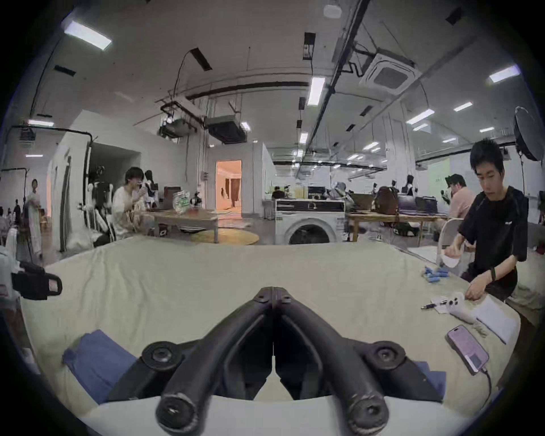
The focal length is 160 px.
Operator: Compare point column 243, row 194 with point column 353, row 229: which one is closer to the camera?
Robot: Point column 353, row 229, I think.
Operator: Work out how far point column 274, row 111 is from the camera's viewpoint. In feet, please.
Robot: 21ft from the camera.
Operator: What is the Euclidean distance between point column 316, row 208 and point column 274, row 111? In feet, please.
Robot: My estimate is 24ft.
